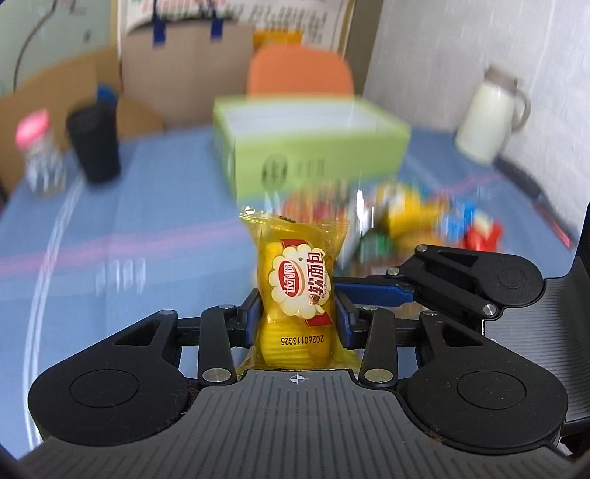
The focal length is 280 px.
**which of point (122, 38) and point (111, 225) does the camera see from farther away**
Point (122, 38)

**Where in the image do you see a blue table, and how far from the camera (in mm)?**
(147, 220), 314 mm

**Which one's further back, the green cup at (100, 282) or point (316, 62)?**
Not in this picture

**Please tell me whether point (486, 349) or the yellow bread packet is farther from the camera.**
The yellow bread packet

